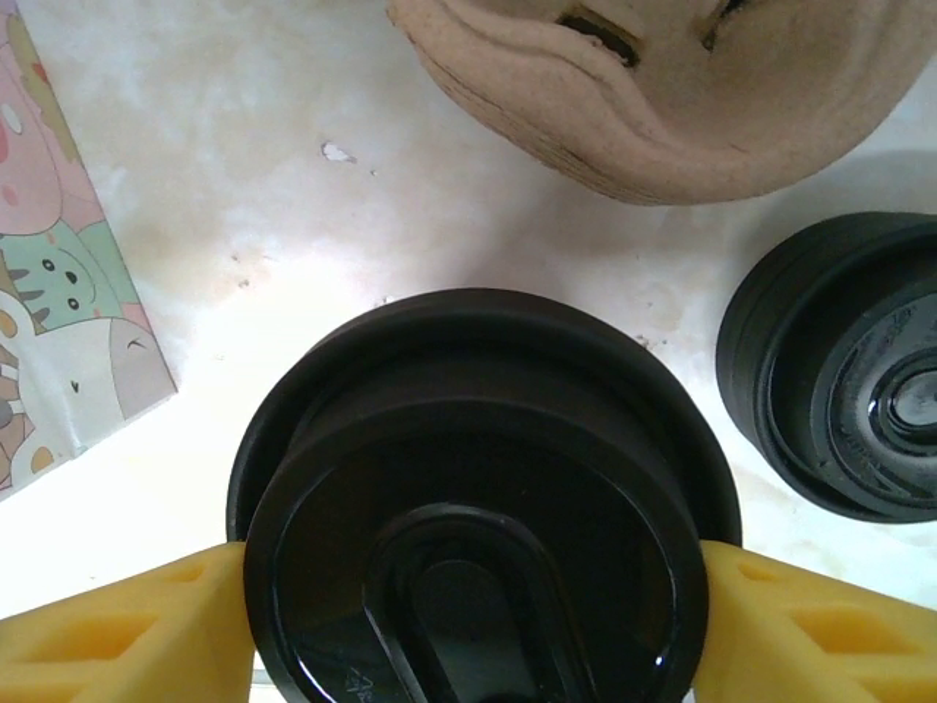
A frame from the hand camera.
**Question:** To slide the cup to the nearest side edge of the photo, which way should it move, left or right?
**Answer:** right

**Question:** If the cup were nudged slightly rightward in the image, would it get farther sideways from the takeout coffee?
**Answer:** yes

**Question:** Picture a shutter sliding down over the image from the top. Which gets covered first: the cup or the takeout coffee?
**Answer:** the cup

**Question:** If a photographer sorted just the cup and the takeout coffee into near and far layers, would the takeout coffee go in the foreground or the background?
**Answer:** the foreground

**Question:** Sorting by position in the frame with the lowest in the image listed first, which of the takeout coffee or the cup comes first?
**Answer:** the takeout coffee

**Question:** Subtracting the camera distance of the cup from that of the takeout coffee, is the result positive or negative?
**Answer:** negative

